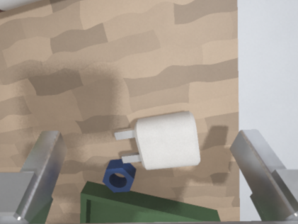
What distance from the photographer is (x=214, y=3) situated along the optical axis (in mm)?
109

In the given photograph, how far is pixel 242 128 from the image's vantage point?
0.453 ft

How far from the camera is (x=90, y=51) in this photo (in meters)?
0.124

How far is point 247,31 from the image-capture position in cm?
11.5

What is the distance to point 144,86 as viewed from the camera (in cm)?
13.0

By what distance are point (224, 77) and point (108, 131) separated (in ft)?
0.323

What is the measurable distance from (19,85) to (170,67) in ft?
0.408

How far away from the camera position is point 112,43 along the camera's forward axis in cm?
12.1

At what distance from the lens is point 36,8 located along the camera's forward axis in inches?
4.56

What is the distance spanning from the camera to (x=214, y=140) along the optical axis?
14.2cm

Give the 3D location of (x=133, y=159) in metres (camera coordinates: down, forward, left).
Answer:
(0.039, 0.138, 0.013)

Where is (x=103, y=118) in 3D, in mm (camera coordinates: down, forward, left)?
(6, 143, 39)

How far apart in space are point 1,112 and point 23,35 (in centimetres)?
7.5

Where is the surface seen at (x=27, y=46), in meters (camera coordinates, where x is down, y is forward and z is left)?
(-0.049, 0.126, 0.092)

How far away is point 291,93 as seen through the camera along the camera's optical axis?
12.6 cm
